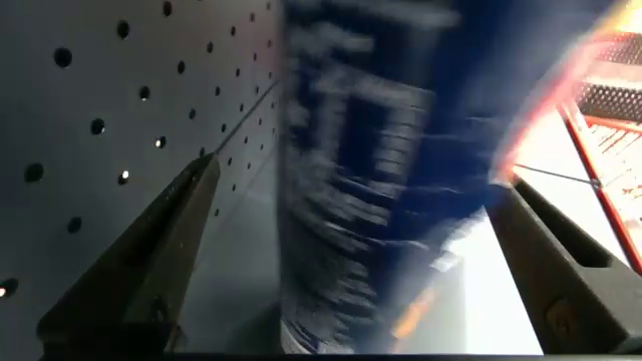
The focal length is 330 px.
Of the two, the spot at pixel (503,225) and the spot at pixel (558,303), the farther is the spot at pixel (503,225).
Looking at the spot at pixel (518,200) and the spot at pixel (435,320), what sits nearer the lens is the spot at pixel (518,200).
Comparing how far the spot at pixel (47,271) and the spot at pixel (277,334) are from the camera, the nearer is the spot at pixel (47,271).
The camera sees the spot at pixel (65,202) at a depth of 10.5 cm.
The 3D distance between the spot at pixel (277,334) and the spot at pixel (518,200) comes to 13.1 cm.
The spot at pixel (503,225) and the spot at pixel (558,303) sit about 2.8 cm from each other.
